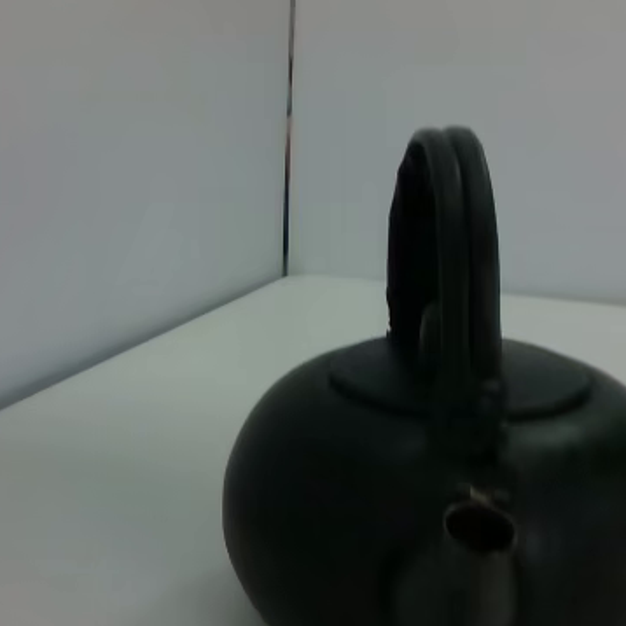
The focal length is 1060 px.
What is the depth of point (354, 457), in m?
0.286
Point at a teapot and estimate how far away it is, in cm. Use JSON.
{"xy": [457, 507], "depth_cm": 22.6}
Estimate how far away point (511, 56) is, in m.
0.688
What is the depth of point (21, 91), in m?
0.528
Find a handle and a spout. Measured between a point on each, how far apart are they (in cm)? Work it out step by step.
Handle: pixel (445, 303), depth ≈ 26.7 cm
Spout: pixel (457, 591), depth ≈ 25.5 cm
Offset in the image plane ≈ 7.0 cm
Depth offset = 26.7 - 25.5 = 1.2 cm
Total distance = √(offset in the image plane² + depth offset²) = √(7.0² + 1.2²) = 7.1 cm
